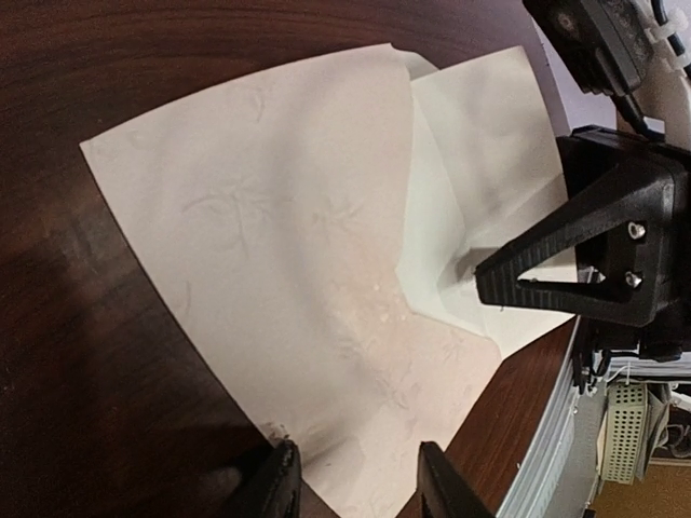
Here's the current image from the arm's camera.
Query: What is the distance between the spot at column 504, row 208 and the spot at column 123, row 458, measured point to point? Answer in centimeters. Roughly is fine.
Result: 16 cm.
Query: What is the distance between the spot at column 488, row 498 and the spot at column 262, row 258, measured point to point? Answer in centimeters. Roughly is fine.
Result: 21 cm.
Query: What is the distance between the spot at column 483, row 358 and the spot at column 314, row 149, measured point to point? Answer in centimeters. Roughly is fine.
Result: 13 cm.
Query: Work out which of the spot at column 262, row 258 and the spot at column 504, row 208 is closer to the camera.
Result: The spot at column 262, row 258.
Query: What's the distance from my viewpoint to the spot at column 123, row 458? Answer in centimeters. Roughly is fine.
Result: 6 cm.
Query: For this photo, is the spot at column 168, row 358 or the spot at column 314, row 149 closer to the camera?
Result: The spot at column 168, row 358.
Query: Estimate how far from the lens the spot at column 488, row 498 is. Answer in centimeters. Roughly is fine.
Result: 19 cm.
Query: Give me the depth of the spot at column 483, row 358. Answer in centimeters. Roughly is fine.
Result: 17 cm.
